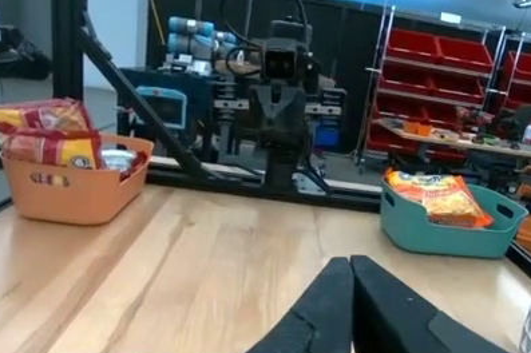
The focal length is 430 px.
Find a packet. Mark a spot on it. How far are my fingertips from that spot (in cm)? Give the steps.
Where the fingertips would meet: pixel (346, 272), depth ≈ 10.9 cm
Packet: pixel (48, 147), depth ≈ 48.3 cm
Forward = object depth - fingertip depth = 48.3 - 10.9 = 37.4 cm
Right of the fingertips ≈ -29.8 cm
Down from the fingertips ≈ -7.5 cm
Total distance = sqrt(forward^2 + right^2 + down^2) = sqrt(37.4^2 + (-29.8)^2 + (-7.5)^2) = 48.4 cm
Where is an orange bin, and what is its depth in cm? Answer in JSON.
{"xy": [66, 195], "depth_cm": 51.7}
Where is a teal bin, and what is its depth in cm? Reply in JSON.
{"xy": [423, 237], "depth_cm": 60.5}
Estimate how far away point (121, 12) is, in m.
4.588
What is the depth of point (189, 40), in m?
2.662
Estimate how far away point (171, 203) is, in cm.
66.5
